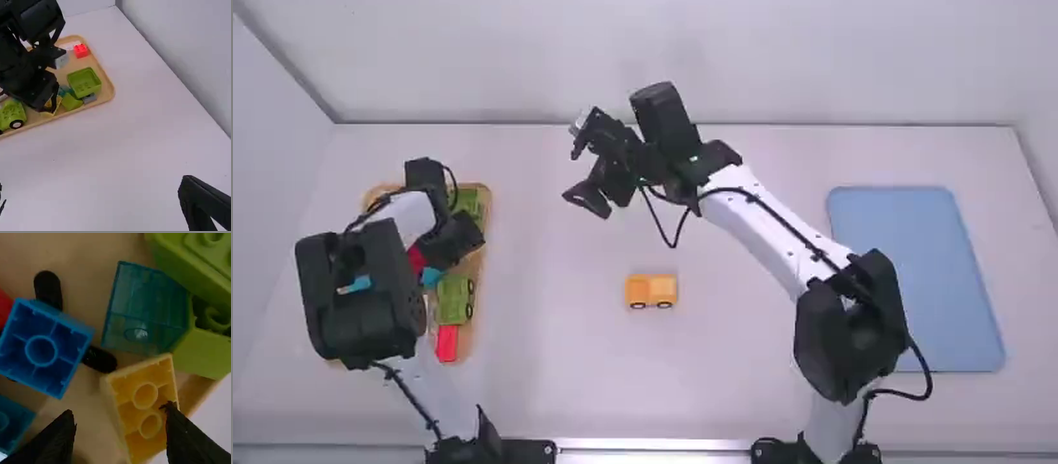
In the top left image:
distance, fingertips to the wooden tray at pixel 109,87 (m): 0.386
